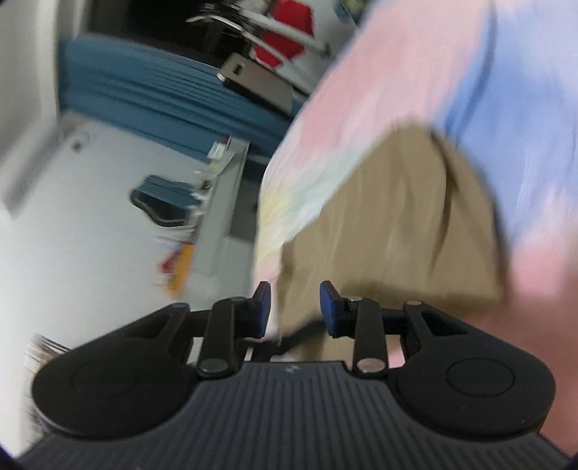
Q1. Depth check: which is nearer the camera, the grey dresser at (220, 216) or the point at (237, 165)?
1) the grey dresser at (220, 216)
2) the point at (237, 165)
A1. 1

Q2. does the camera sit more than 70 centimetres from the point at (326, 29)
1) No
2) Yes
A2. 2

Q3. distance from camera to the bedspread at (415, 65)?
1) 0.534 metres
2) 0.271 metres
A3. 2

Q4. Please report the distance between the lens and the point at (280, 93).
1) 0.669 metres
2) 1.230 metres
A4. 2

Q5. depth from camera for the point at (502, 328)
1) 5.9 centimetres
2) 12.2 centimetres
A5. 2

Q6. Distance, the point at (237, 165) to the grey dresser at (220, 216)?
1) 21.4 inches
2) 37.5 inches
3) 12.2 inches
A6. 1

